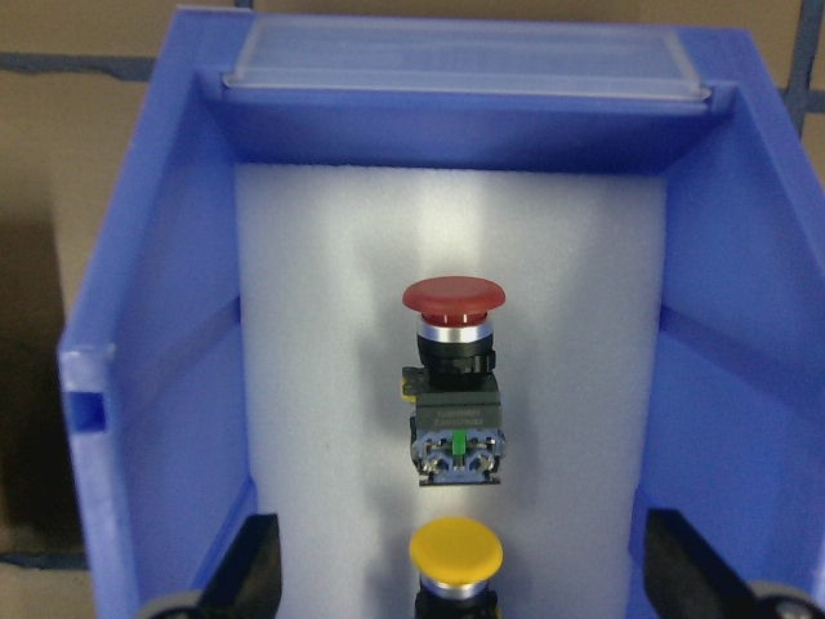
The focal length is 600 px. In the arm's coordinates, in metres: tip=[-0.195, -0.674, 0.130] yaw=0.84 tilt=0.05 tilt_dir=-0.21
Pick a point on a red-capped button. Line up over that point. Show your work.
Red-capped button: pixel (456, 299)
Where the gripper would land: (442, 438)
Error right in the picture: about 0.006 m
Error up in the picture: about 0.051 m
Picture right, in the arm's axes = (cos(yaw), sin(yaw)) = (cos(0.84), sin(0.84)) = (0.667, 0.745)
Picture up, in the arm's axes = (-sin(yaw), cos(yaw)) = (-0.745, 0.667)
Move = error right * picture right + error up * picture up = 0.006 * (0.667, 0.745) + 0.051 * (-0.745, 0.667) = (-0.034, 0.038) m
Goal = tip + move = (-0.195, -0.674) + (-0.034, 0.038) = (-0.229, -0.636) m
Distance to move = sqrt((-0.034)^2 + 0.038^2) = 0.051 m
Lined up already (within 0.02 m)? 0.051 >= 0.02, so no
